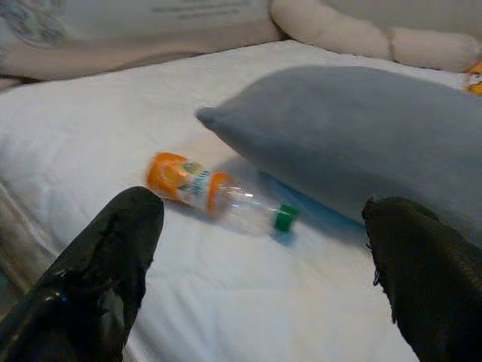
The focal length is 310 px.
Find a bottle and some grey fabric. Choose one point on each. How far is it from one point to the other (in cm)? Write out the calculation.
Bottle: at (178, 179), depth ≈ 35.1 cm
Grey fabric: at (349, 135), depth ≈ 28.9 cm
Offset in the image plane ≈ 17.9 cm
Depth offset = 35.1 - 28.9 = 6.2 cm
Straight-line distance = sqrt(offset in the image plane^2 + depth offset^2) = sqrt(17.9^2 + 6.2^2) = 18.9 cm
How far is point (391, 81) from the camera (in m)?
0.332
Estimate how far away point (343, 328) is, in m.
0.266
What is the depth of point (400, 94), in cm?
30.8
